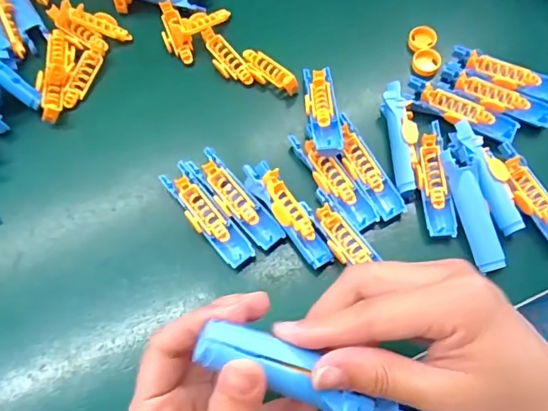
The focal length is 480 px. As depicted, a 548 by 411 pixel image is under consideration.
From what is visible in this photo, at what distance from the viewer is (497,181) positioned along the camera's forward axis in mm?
286

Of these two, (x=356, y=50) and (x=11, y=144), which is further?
(x=356, y=50)

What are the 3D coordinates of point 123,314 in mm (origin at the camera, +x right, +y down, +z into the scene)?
(-90, 66, 288)

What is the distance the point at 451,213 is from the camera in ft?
0.95

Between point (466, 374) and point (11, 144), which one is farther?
point (11, 144)

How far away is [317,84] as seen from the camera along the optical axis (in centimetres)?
31.6

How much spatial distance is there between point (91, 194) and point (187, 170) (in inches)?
2.74

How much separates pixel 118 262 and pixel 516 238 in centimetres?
24.8

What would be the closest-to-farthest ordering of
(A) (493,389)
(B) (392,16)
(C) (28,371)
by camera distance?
(A) (493,389)
(C) (28,371)
(B) (392,16)

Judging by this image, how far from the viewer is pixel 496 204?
285 mm

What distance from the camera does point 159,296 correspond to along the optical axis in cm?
29.1

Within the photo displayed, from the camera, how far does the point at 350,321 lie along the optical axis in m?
0.19

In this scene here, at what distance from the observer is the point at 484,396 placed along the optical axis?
178mm

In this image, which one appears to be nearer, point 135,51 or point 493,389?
point 493,389

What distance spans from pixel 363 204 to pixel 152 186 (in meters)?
0.14

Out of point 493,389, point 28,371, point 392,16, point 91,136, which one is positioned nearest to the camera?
point 493,389

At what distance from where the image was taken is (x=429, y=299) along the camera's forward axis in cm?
18.3

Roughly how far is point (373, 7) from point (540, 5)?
123mm

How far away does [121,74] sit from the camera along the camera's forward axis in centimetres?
35.0

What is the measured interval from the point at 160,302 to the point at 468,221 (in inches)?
7.61

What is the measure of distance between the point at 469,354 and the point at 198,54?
270 millimetres

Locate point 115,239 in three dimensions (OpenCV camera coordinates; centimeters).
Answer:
(-10.0, 2.1, 30.5)

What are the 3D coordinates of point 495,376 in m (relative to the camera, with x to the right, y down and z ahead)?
(0.084, 0.065, 0.175)
